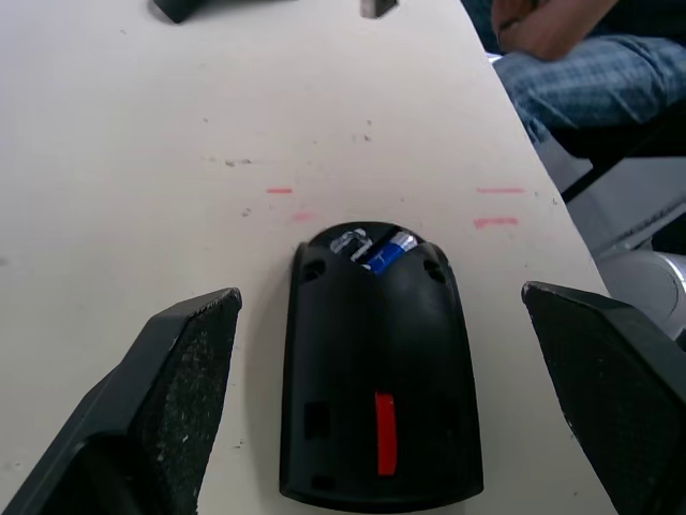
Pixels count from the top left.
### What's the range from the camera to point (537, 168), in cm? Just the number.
21.6

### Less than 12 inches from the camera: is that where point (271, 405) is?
yes

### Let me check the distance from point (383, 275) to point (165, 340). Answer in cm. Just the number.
8.5

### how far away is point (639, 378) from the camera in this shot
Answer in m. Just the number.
0.063

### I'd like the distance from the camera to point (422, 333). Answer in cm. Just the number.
13.1

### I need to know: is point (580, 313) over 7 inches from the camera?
no

